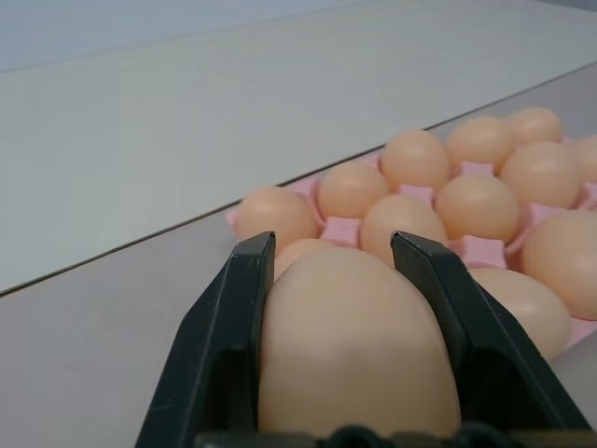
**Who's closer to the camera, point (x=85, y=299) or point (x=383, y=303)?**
Checking point (x=85, y=299) against point (x=383, y=303), the one with less depth is point (x=383, y=303).

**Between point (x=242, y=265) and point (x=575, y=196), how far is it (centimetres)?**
Taking depth into account, point (x=575, y=196) and point (x=242, y=265) are 19.2 centimetres apart.

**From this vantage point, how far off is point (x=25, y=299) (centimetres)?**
In this image, the depth of point (x=25, y=299) is roughly 18.2 centimetres.

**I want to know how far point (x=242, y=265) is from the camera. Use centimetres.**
Point (x=242, y=265) sits 7.5 centimetres from the camera.

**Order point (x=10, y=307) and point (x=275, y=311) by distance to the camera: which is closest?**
Point (x=10, y=307) and point (x=275, y=311) differ in depth, and the closer of them is point (x=275, y=311).

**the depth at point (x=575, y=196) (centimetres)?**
Judging by eye, point (x=575, y=196) is 18.7 centimetres from the camera.

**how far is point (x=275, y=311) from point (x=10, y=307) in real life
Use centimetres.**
In the real scene, point (x=10, y=307) and point (x=275, y=311) are separated by 17.5 centimetres, point to point.

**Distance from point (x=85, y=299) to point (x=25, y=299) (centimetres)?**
Measured point to point, point (x=25, y=299) and point (x=85, y=299) are 3.1 centimetres apart.

